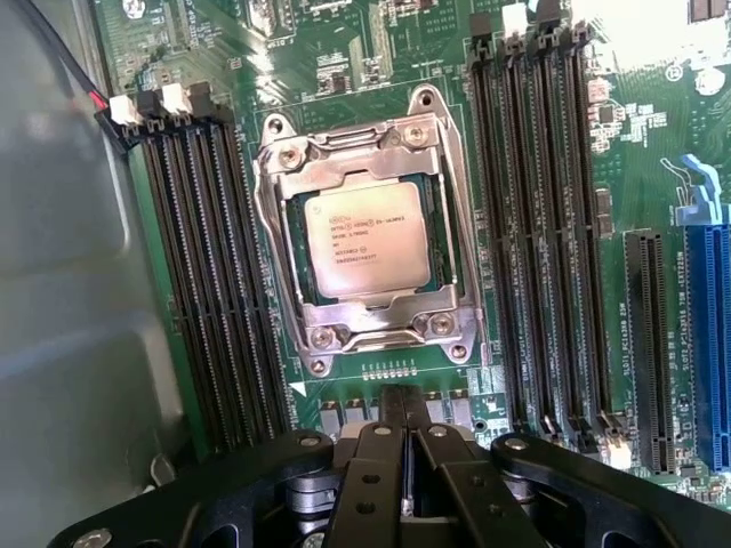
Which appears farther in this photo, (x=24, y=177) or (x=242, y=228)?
(x=242, y=228)

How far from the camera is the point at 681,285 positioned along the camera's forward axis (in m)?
0.162

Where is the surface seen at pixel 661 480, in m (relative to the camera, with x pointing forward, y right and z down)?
(0.175, 0.117, 0.079)

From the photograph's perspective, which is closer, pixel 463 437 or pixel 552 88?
pixel 463 437

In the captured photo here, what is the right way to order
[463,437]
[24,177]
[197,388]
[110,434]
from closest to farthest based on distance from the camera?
[463,437] < [24,177] < [110,434] < [197,388]

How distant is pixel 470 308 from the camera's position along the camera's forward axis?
0.557 ft

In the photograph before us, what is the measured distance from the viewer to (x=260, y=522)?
0.304 ft

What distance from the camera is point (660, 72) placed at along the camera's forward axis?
15.1 centimetres

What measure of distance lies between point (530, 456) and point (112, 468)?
0.470ft

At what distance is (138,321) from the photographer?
180 millimetres

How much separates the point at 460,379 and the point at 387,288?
48mm

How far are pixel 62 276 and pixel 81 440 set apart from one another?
0.178 ft

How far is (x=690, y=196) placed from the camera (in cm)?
15.6

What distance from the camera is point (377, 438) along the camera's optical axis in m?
0.108

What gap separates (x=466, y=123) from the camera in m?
0.161

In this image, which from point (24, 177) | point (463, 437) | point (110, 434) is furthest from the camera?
point (110, 434)

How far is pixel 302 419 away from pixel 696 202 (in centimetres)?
17.0

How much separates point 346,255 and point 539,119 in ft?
0.272

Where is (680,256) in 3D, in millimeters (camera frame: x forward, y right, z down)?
(160, 114, -8)

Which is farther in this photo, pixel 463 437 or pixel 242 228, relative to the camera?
pixel 242 228

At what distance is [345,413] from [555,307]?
0.092 metres

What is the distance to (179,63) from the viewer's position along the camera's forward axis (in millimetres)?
171

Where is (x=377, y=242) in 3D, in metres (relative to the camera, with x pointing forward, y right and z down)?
(0.165, 0.005, -0.013)
